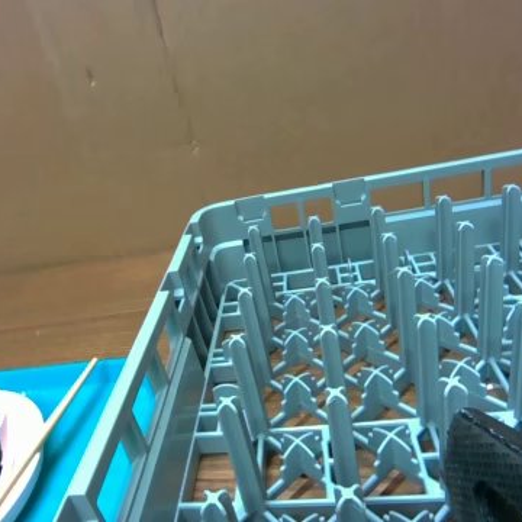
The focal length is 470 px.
How far must the arm move sideways so the gripper is aligned with the grey dish rack located at 493,303? Answer in cm.

Right by 17.6 centimeters

